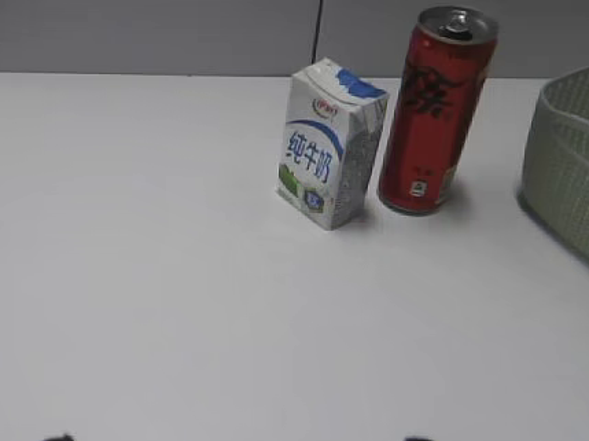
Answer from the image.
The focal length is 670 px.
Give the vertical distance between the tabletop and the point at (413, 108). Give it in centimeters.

Approximately 9.2 centimeters

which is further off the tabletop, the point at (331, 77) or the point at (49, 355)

The point at (331, 77)

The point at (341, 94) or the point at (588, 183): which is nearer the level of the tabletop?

The point at (588, 183)

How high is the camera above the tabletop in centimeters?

Approximately 32.8 centimeters

